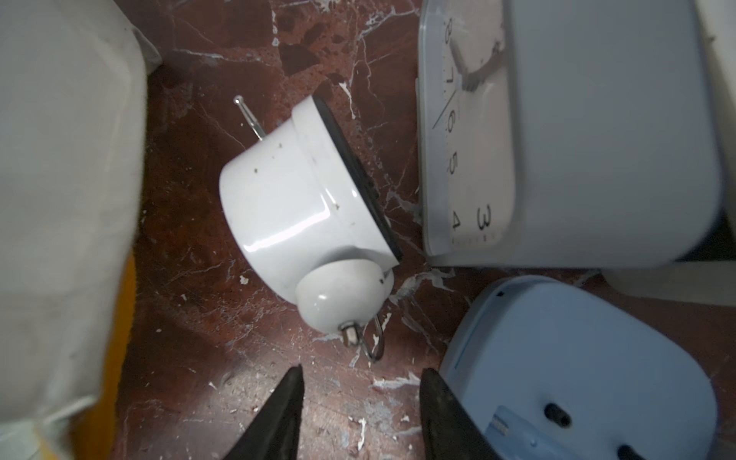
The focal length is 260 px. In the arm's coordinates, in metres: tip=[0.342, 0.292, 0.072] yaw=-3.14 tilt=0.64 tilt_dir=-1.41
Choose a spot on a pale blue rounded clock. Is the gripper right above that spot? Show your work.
Pale blue rounded clock: pixel (557, 378)
Where the gripper would land: (372, 341)
Offset right in the image ~ 0.080 m
Offset up in the image ~ -0.004 m
Image right, in the arm's axes = (cos(yaw), sin(yaw)) = (cos(-3.14), sin(-3.14)) = (-1.000, -0.002)
Image up, in the arm's axes = (-sin(yaw), cos(yaw)) = (0.002, -1.000)
Move = offset right * image right + offset up * image up = 0.080 * (-1.000, -0.002) + (-0.004) * (0.002, -1.000) = (-0.080, 0.004) m
New position = tip + move = (0.342, 0.292) + (-0.080, 0.004) = (0.262, 0.296) m
Distance to move = sqrt((-0.080)**2 + 0.004**2) = 0.080 m
Lined up (within 0.02 m)? 0.080 >= 0.02, so no
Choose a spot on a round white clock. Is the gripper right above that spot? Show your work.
Round white clock: pixel (302, 207)
Where the gripper would land: (372, 341)
Offset right in the image ~ -0.018 m
Offset up in the image ~ 0.055 m
Image right, in the arm's axes = (cos(yaw), sin(yaw)) = (cos(-3.14), sin(-3.14)) = (-1.000, -0.002)
Image up, in the arm's axes = (-sin(yaw), cos(yaw)) = (0.002, -1.000)
Move = offset right * image right + offset up * image up = -0.018 * (-1.000, -0.002) + 0.055 * (0.002, -1.000) = (0.018, -0.055) m
New position = tip + move = (0.342, 0.292) + (0.018, -0.055) = (0.360, 0.237) m
Distance to move = sqrt(0.018**2 + (-0.055)**2) = 0.058 m
Lined up (within 0.02 m)? 0.058 >= 0.02, so no
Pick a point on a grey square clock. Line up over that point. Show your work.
Grey square clock: pixel (577, 139)
Where the gripper would land: (372, 341)
Offset right in the image ~ 0.053 m
Offset up in the image ~ 0.062 m
Image right, in the arm's axes = (cos(yaw), sin(yaw)) = (cos(-3.14), sin(-3.14)) = (-1.000, -0.002)
Image up, in the arm's axes = (-sin(yaw), cos(yaw)) = (0.002, -1.000)
Move = offset right * image right + offset up * image up = 0.053 * (-1.000, -0.002) + 0.062 * (0.002, -1.000) = (-0.053, -0.062) m
New position = tip + move = (0.342, 0.292) + (-0.053, -0.062) = (0.289, 0.230) m
Distance to move = sqrt((-0.053)**2 + (-0.062)**2) = 0.082 m
Lined up to begin with (within 0.02 m)? 0.082 >= 0.02, so no
